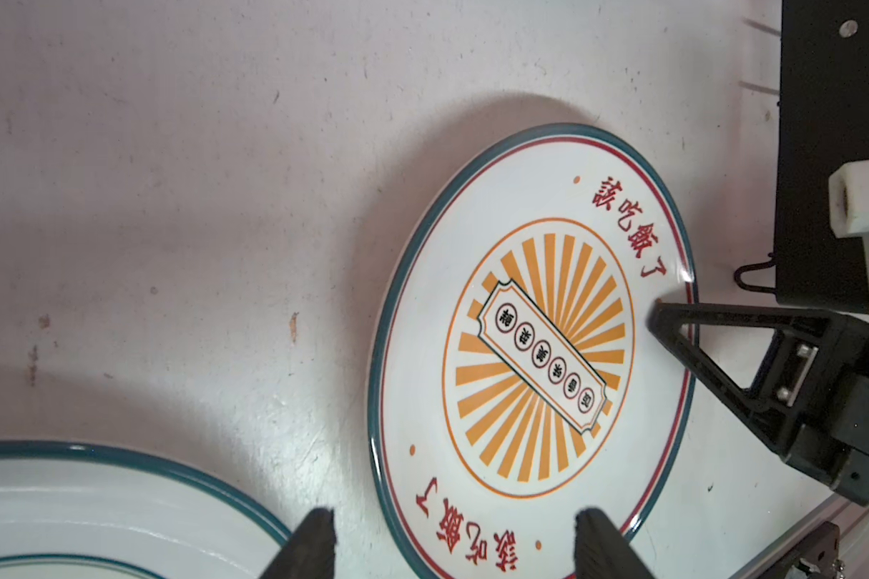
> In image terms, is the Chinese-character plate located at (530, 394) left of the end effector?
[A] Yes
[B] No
B
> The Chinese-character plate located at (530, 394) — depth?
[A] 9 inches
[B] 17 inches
A
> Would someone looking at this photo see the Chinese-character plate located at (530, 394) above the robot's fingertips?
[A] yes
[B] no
A
